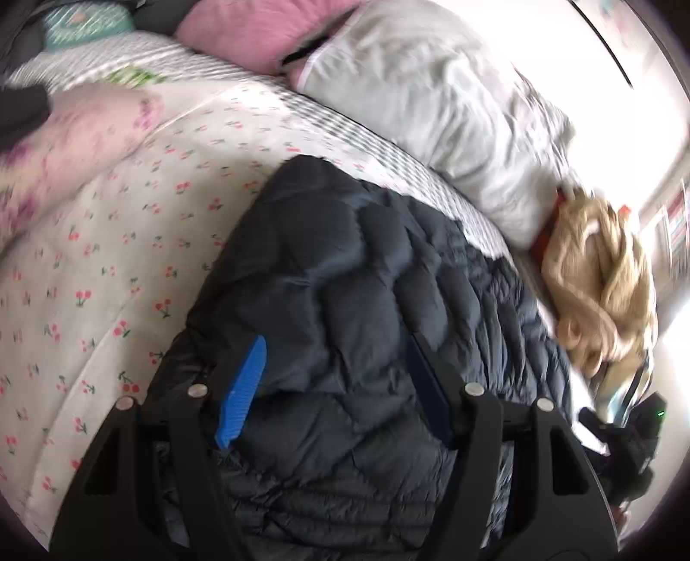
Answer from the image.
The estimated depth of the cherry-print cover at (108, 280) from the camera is 0.149 m.
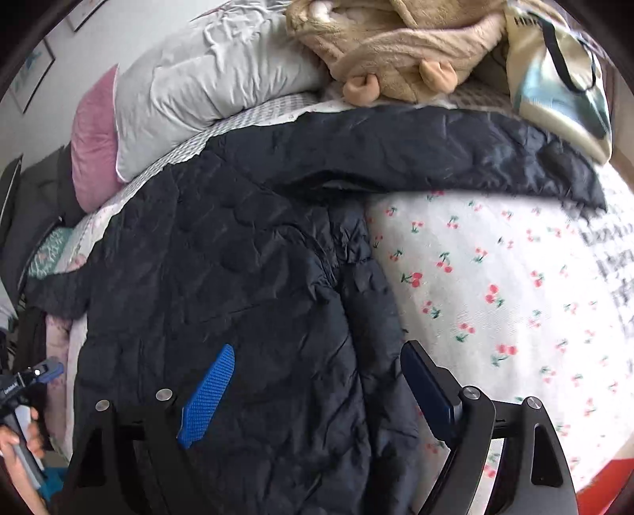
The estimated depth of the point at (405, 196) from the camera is 0.237 m.
